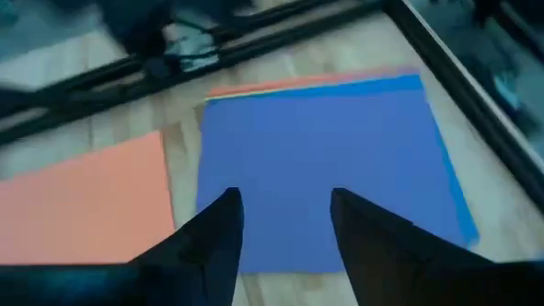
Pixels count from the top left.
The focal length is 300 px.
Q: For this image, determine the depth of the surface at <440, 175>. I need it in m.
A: Roughly 0.351 metres.
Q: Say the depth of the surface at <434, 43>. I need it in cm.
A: The surface at <434, 43> sits about 41.5 centimetres away.
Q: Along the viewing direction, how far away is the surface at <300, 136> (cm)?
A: That's 39.5 centimetres.
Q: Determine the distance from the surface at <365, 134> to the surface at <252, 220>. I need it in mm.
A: Close to 180 millimetres.
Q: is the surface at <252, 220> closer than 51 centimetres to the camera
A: Yep
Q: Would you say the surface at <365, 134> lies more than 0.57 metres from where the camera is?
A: Nope
